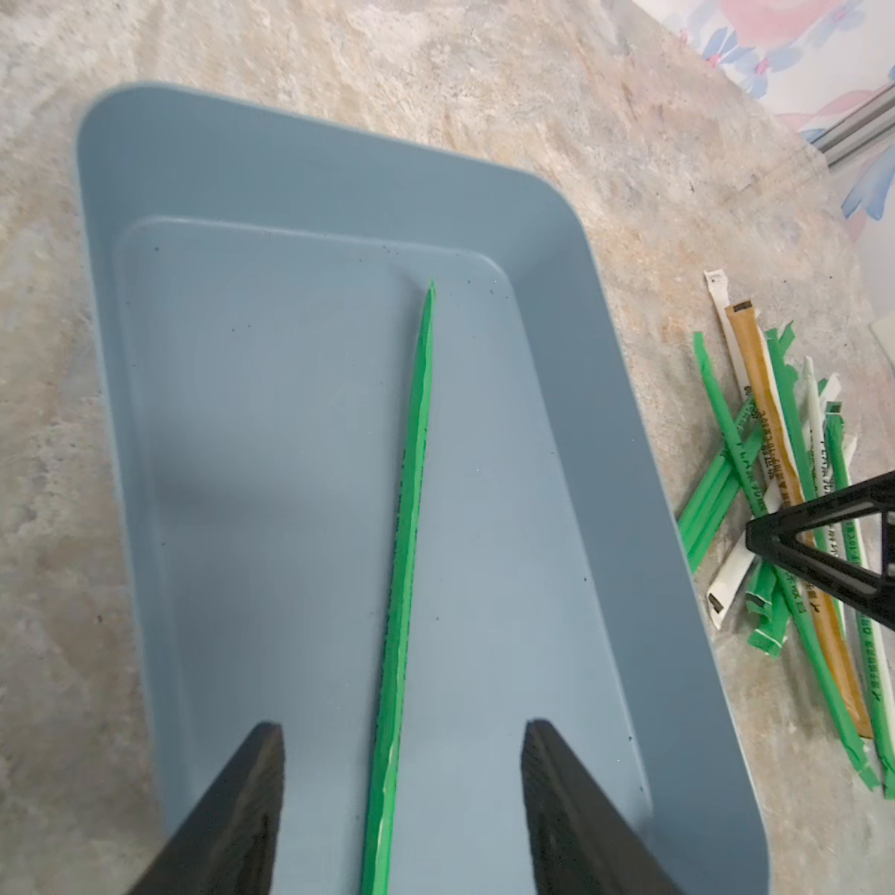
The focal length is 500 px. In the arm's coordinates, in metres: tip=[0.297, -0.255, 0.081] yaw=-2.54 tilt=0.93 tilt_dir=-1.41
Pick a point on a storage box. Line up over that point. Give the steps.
Storage box: at (322, 169)
Spot straight below the gripper: (305, 704)
Gap right in the picture ~ -0.013 m, ignoring height (the point only appears right of the landing spot because of the viewpoint)
Gap up in the picture ~ 0.154 m
Picture right, in the arm's axes = (cos(yaw), sin(yaw)) = (cos(-2.54), sin(-2.54)) = (-0.824, -0.566)
Picture up, in the arm's axes = (-sin(yaw), cos(yaw)) = (0.566, -0.824)
Move = gap right * picture right + gap up * picture up = -0.013 * (-0.824, -0.566) + 0.154 * (0.566, -0.824) = (0.098, -0.120) m
Target = tip + move = (0.297, -0.255) + (0.098, -0.120) = (0.395, -0.375) m
Distance to move = sqrt(0.098**2 + (-0.120)**2) = 0.155 m
Lined up already (within 0.02 m)? 0.155 >= 0.02, so no
